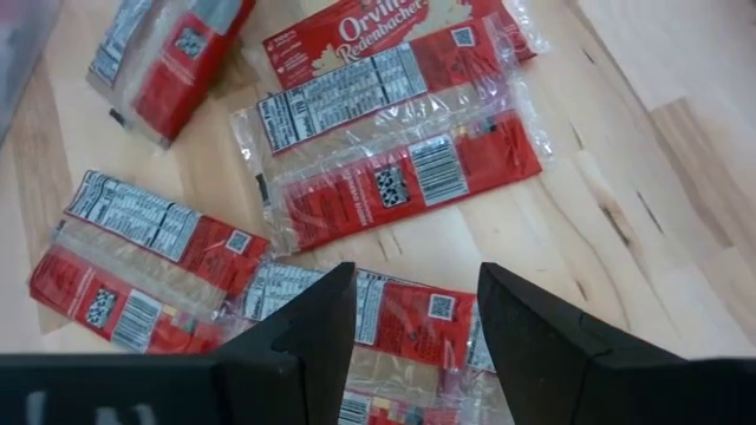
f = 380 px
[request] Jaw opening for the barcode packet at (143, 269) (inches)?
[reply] 3.9
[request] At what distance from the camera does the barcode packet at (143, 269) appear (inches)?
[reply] 9.8
